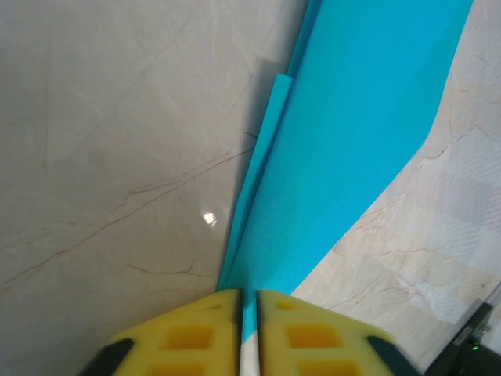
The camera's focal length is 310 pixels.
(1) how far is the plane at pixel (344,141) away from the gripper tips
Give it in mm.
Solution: about 60 mm
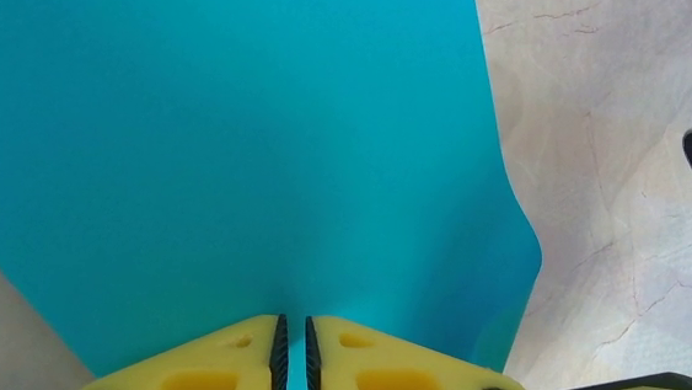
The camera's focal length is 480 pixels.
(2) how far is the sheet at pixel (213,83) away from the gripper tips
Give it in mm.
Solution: about 52 mm
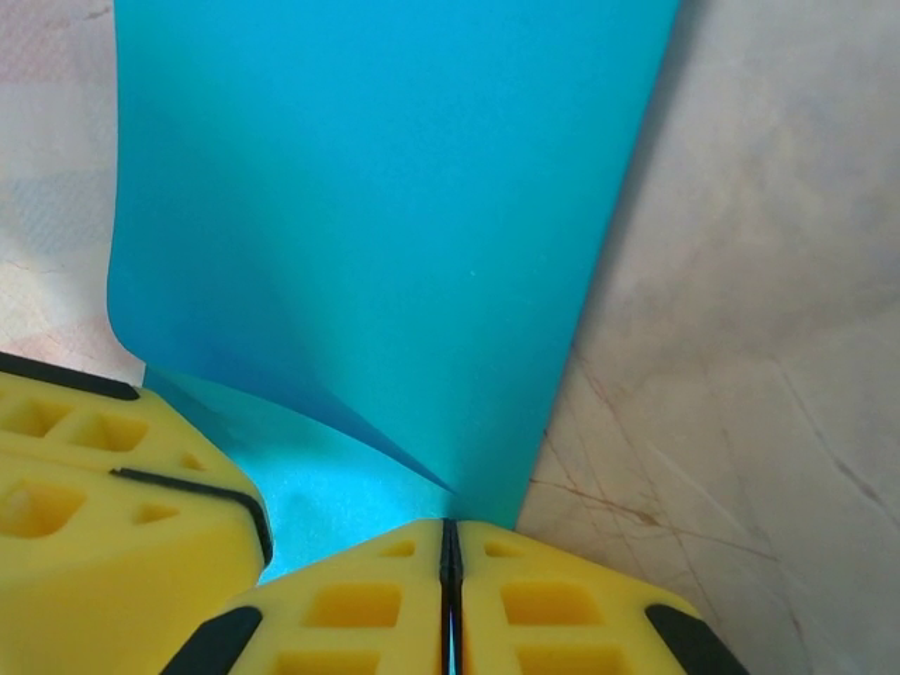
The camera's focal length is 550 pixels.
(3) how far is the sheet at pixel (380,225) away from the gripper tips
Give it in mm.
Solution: about 54 mm
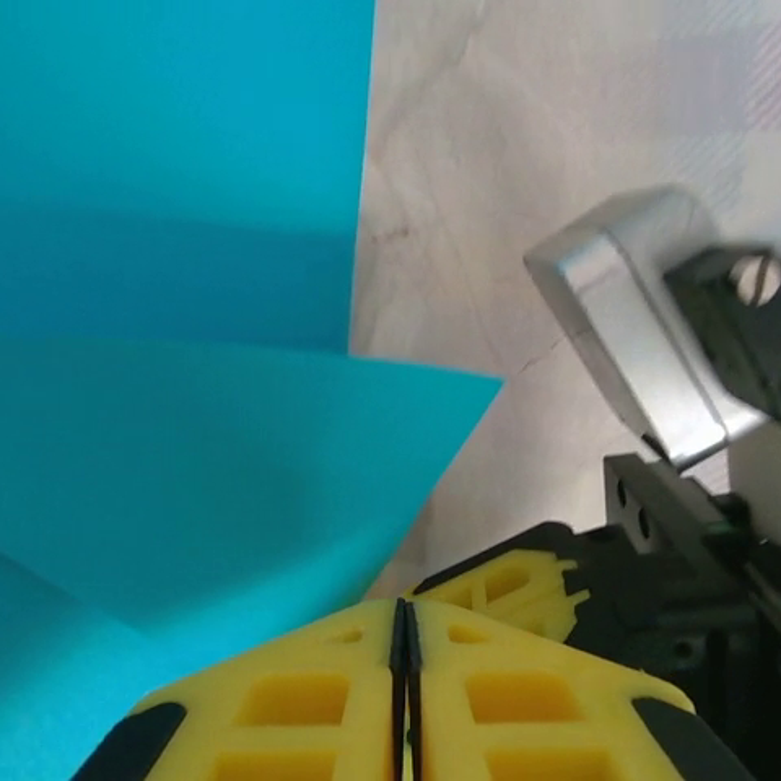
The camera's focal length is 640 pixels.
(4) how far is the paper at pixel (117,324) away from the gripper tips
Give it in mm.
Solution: about 61 mm
